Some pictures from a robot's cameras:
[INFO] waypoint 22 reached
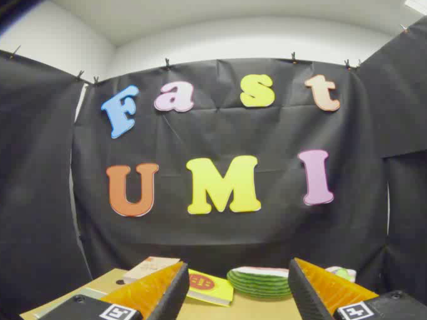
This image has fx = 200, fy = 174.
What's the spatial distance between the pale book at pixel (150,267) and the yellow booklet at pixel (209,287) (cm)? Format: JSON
{"value_cm": 24.6}
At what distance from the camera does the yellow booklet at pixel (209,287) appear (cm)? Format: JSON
{"value_cm": 59.9}
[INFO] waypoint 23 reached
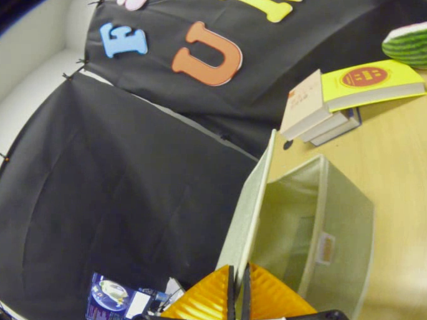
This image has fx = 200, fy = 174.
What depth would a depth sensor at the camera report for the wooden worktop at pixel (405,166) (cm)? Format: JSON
{"value_cm": 25.3}
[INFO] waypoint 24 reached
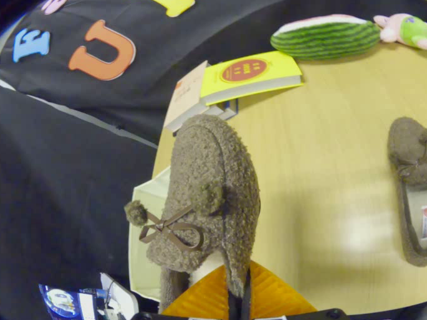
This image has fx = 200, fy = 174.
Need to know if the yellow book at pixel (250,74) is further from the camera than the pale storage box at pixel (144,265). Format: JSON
{"value": true}
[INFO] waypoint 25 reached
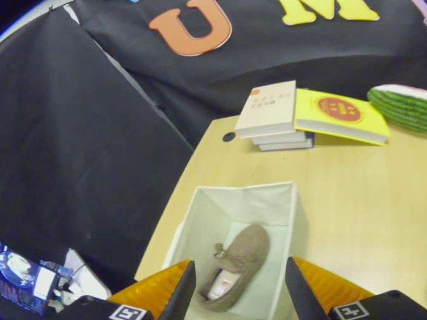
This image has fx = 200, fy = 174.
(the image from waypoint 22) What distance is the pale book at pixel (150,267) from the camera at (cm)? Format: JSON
{"value_cm": 67.1}
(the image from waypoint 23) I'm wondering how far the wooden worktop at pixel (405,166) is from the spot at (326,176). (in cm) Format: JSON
{"value_cm": 20.3}
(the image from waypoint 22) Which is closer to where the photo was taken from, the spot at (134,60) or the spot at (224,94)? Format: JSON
{"value": "spot at (224,94)"}
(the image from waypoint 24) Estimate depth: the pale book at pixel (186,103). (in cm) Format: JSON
{"value_cm": 59.5}
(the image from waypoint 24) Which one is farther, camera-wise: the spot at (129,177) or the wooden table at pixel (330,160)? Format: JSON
{"value": "spot at (129,177)"}
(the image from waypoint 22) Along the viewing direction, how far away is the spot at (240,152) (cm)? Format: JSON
{"value_cm": 95.4}
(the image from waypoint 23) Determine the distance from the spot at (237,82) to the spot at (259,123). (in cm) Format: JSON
{"value_cm": 28.1}
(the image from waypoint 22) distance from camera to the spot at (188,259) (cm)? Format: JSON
{"value_cm": 88.7}
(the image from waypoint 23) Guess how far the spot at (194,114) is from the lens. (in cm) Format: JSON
{"value_cm": 114.3}
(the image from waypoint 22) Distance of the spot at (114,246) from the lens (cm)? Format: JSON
{"value_cm": 95.6}
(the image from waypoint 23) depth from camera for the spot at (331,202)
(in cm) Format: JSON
{"value_cm": 22.4}
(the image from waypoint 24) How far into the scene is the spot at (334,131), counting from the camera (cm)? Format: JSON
{"value_cm": 34.6}
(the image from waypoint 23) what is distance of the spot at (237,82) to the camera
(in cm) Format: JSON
{"value_cm": 83.4}
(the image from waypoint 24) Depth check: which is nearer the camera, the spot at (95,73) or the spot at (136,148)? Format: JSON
{"value": "spot at (95,73)"}
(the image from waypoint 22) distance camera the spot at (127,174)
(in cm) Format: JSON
{"value_cm": 102.8}
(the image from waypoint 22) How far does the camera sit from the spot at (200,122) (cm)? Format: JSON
{"value_cm": 100.9}
